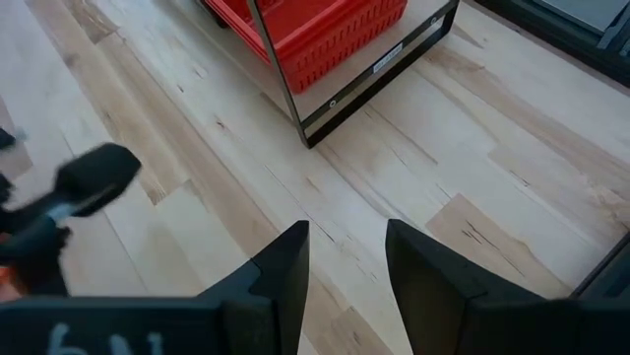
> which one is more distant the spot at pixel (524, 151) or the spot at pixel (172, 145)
The spot at pixel (172, 145)
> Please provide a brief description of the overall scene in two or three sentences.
The image shows a light wood-patterned floor viewed from above, with two black gripper fingers at the bottom edge. At the top, a red plastic basket rests on the low shelf of a dark-framed rack. A blurred black object is visible on the left, and parts of other dark-framed structures appear along the right side.
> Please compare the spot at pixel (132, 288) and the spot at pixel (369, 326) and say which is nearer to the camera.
The spot at pixel (369, 326)
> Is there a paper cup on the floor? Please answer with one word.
No
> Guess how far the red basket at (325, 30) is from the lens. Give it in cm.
Around 24.6 centimeters
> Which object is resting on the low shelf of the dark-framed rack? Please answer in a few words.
A red plastic basket
